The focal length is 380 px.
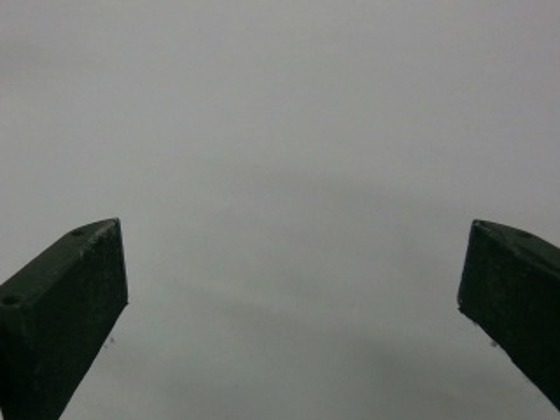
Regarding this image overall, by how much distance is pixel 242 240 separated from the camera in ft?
0.484

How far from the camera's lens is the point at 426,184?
16.8 centimetres

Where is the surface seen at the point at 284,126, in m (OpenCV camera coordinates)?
(0.002, -0.042, 0.191)

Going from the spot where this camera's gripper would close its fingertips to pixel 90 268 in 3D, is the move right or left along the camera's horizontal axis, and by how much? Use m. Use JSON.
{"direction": "left", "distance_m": 0.040}

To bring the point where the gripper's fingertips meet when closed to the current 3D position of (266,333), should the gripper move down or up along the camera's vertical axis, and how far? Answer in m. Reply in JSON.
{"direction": "down", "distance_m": 0.034}

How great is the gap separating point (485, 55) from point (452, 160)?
102 mm

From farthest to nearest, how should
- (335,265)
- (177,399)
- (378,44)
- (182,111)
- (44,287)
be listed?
(378,44) > (182,111) > (335,265) > (177,399) > (44,287)

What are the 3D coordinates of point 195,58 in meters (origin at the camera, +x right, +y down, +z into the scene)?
(-0.052, -0.093, 0.230)

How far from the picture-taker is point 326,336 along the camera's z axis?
0.125 m

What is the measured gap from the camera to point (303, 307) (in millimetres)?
131

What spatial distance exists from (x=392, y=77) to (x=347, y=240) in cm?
11.8

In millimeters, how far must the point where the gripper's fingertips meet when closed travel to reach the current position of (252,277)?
33

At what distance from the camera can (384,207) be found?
16.0 cm

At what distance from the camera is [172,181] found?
0.547 ft

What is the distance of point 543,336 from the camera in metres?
0.074

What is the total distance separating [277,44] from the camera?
9.50 inches

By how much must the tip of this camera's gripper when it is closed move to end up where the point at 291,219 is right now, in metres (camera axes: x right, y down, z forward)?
(0.002, -0.003, 0.042)

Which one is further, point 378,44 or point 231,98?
point 378,44

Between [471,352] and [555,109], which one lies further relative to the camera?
[555,109]

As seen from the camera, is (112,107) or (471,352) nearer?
(471,352)

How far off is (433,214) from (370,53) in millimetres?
125

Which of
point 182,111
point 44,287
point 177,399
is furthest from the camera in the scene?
point 182,111

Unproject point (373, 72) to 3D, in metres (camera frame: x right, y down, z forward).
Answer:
(0.054, -0.079, 0.223)

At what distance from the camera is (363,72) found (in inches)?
8.76

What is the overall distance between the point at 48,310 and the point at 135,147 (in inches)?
5.21

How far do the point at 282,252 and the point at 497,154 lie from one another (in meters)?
0.114

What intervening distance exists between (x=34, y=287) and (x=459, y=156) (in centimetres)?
17.5
